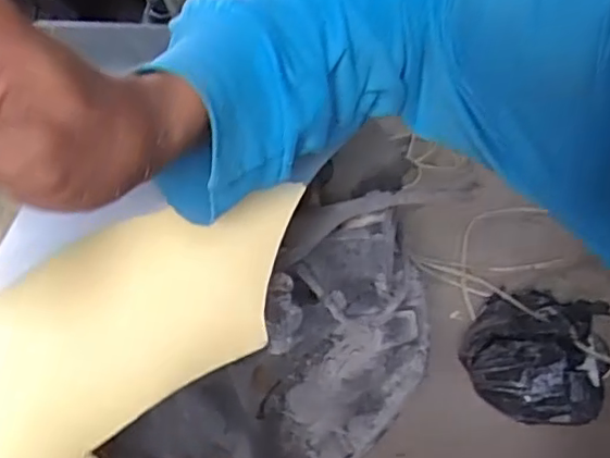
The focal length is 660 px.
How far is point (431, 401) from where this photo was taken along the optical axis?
1.05 meters

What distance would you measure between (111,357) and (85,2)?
73.1cm

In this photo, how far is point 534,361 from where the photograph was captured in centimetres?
101.3

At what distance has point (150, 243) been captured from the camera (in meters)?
0.36

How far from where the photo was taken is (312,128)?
1.109 ft

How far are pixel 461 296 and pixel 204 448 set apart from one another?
720 mm

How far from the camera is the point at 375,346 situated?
842 mm

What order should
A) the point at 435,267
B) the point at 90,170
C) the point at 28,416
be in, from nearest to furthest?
the point at 90,170, the point at 28,416, the point at 435,267

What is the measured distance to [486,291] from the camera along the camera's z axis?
3.901ft

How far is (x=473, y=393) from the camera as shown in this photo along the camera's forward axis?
1.07 metres

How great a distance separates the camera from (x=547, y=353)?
101.6cm

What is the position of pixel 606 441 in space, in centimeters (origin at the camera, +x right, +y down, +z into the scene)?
(44.7, 31.4, 98.9)

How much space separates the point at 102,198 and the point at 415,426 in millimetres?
869

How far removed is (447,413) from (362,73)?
30.79 inches

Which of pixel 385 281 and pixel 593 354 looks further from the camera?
pixel 593 354

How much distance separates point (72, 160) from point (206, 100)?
0.281ft

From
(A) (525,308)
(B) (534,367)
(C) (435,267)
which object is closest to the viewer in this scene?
(B) (534,367)

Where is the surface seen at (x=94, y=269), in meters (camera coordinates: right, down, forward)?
(-0.109, 0.021, 0.342)

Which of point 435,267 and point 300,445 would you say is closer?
point 300,445

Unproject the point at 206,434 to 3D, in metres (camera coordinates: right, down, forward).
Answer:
(-0.086, 0.179, 0.580)

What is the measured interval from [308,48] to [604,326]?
94.3 cm

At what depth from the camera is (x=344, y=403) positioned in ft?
2.64

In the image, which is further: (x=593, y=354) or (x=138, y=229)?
(x=593, y=354)
